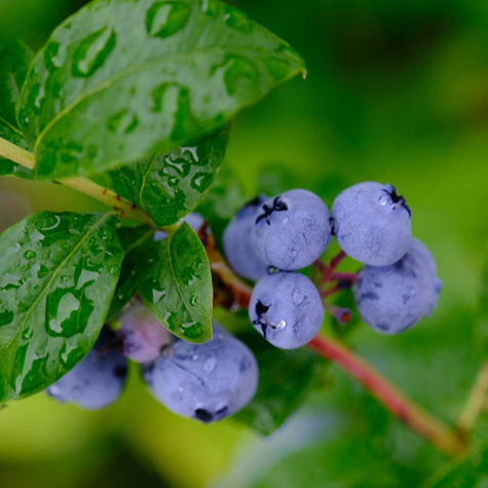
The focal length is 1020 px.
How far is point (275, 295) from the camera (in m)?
0.14
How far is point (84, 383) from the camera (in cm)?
15.5
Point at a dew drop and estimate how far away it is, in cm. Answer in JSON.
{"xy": [92, 52], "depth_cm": 12.7}
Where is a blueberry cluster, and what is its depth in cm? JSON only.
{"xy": [272, 299], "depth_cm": 14.0}
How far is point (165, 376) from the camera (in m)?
0.15
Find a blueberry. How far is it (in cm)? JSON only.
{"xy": [204, 377], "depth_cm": 14.9}
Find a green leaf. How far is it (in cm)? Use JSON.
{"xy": [172, 178], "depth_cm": 14.0}
